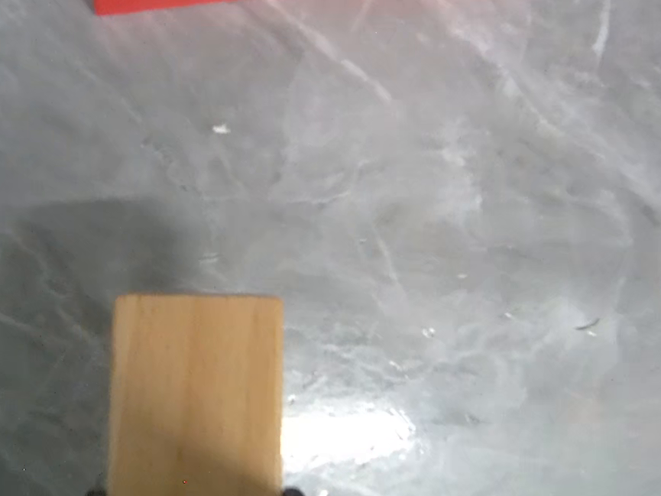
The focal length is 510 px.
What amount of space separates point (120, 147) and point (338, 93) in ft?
0.18

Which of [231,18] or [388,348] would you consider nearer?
[231,18]

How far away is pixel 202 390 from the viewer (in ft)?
0.26

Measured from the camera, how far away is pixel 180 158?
0.11m

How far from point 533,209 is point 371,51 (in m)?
0.06

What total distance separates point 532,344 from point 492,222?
33 millimetres

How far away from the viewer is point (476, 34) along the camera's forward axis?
147mm

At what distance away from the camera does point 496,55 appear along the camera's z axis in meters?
0.15

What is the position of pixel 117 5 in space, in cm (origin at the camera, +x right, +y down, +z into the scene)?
(-4.7, -5.0, 10.4)

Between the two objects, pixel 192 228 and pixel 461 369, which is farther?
pixel 461 369

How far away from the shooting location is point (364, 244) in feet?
0.45

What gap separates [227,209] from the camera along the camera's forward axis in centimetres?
12.0

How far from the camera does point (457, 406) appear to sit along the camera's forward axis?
0.490ft

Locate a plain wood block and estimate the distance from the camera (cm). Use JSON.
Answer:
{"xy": [196, 397], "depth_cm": 8.0}

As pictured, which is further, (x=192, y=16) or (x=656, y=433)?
(x=656, y=433)

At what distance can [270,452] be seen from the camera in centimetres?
8.2

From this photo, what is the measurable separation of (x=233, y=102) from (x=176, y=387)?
0.219ft

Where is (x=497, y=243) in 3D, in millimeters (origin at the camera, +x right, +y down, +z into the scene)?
(42, -2, 152)
